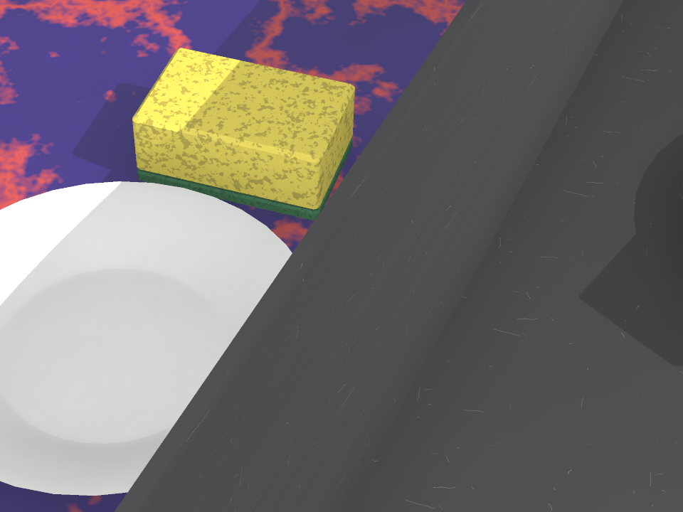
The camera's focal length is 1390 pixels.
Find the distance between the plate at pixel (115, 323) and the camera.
22.7 inches.
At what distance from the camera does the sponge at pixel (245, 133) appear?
24.1 inches.
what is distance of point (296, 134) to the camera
24.1 inches.
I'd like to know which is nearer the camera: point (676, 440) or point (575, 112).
Point (676, 440).
